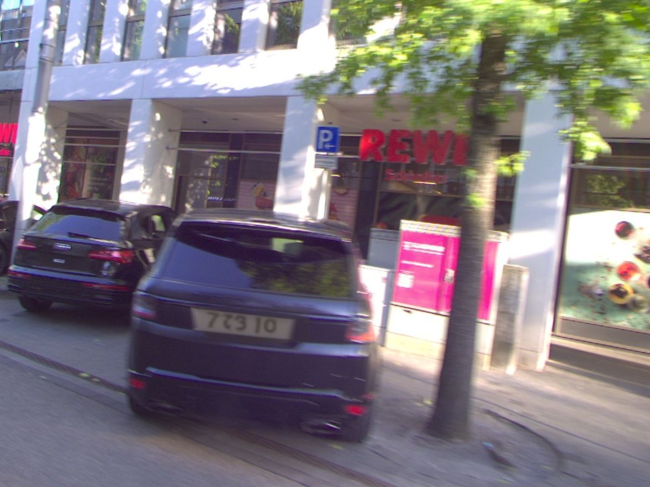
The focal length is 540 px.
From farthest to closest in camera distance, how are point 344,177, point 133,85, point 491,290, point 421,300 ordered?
point 344,177 > point 133,85 > point 421,300 > point 491,290

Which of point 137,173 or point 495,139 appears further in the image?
point 137,173

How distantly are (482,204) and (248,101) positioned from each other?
6.75 meters

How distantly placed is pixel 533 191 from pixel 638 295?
4.21 metres

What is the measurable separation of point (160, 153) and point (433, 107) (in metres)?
7.73

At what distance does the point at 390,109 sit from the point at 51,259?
454cm

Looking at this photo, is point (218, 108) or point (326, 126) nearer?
point (326, 126)

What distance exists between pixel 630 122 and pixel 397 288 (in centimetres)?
421

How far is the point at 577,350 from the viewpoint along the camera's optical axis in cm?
1016

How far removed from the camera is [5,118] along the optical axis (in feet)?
58.0

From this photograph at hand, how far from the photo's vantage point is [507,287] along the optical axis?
756cm

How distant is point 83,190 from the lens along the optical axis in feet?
56.9

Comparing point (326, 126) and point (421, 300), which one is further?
point (326, 126)

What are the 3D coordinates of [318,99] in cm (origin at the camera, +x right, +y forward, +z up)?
(-7, 553, 141)

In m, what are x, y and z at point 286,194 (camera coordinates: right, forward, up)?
(-0.70, 9.73, 0.84)

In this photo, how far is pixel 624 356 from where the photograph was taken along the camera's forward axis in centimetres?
1034

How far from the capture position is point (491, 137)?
4925 mm

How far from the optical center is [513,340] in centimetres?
749

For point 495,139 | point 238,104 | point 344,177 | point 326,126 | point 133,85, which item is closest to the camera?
point 495,139

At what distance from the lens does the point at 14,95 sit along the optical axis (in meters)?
13.9

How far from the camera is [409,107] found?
6041 mm

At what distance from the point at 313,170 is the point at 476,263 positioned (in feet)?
16.7

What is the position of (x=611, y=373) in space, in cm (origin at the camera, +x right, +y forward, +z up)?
(406, 836, -179)
